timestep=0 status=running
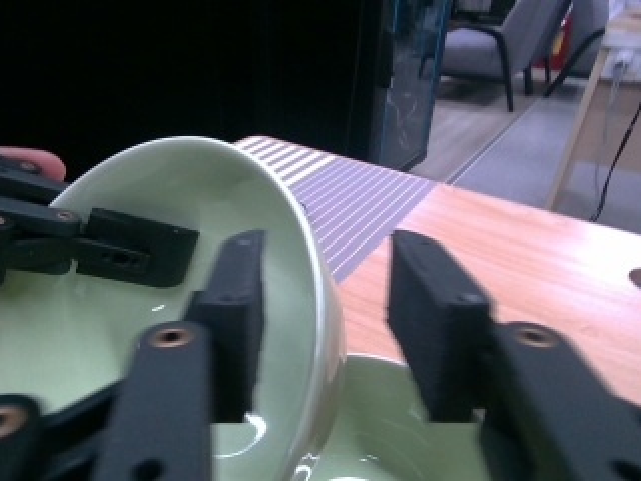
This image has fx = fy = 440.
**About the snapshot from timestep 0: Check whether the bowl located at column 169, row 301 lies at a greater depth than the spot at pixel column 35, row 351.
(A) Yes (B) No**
A

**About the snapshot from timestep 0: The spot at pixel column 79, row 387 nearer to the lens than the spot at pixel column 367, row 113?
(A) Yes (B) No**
A

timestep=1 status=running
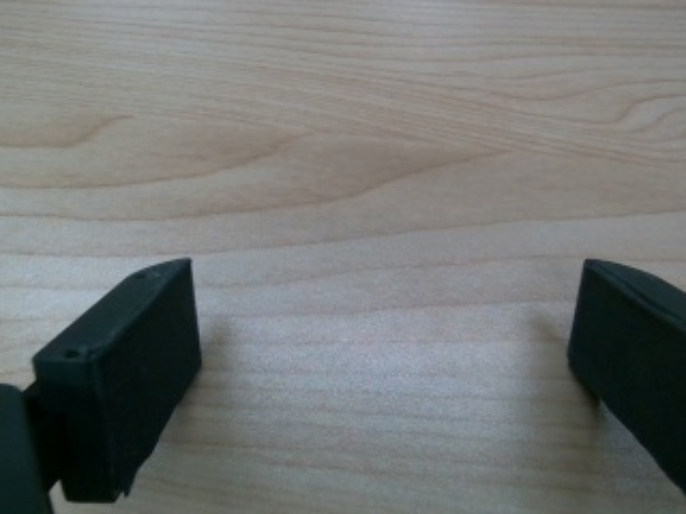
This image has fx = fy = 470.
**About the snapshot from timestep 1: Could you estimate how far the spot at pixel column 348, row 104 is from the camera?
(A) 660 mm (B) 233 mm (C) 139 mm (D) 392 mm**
C

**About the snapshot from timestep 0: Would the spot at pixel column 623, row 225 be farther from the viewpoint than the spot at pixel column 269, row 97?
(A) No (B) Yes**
B

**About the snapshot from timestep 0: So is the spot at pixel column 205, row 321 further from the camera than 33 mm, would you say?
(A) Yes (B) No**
A

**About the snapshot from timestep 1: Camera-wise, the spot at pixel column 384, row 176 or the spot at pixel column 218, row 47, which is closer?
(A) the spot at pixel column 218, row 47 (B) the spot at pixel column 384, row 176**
B

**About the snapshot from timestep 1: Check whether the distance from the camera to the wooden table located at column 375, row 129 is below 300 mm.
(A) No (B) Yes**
B

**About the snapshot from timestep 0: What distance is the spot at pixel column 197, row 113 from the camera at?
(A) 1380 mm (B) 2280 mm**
A

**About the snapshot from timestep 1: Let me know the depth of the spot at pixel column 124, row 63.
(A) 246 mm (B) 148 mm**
B

